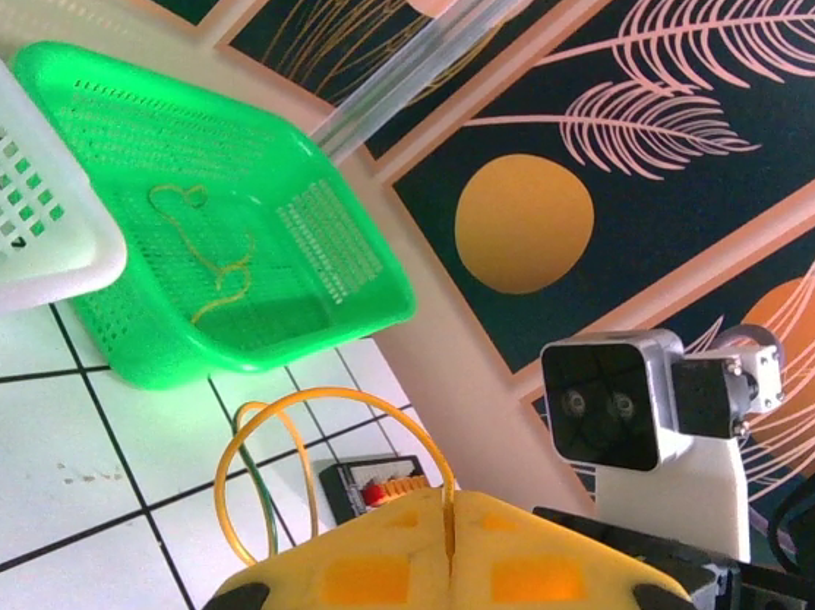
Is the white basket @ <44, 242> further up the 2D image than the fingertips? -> yes
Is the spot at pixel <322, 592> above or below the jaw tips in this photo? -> below
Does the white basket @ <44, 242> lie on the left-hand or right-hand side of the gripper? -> left
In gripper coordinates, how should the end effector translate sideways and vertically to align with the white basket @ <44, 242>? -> left: 21.3 cm, down: 3.1 cm
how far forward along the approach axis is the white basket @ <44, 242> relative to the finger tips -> 22.4 cm
